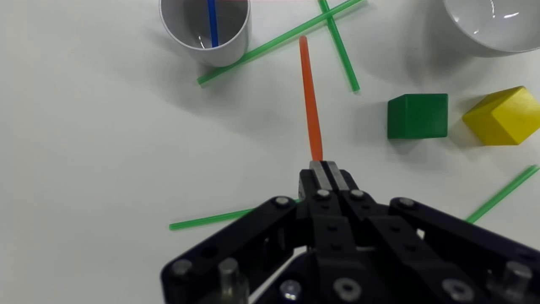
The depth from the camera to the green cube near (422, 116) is 327 millimeters.
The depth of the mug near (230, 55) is 323 millimeters.
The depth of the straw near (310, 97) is 378 millimeters.
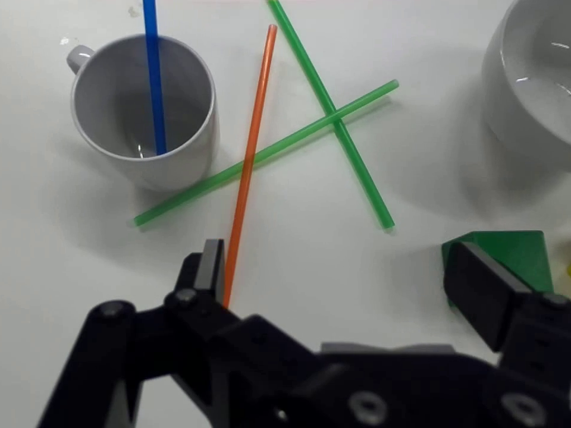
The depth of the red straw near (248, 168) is 341 millimeters.
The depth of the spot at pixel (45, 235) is 322 millimeters.
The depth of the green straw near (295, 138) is 349 millimeters.
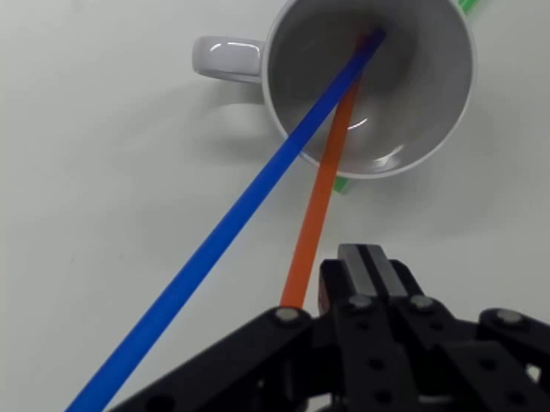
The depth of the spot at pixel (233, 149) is 321 millimeters.
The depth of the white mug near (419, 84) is 281 millimeters.
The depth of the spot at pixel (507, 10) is 314 millimeters.
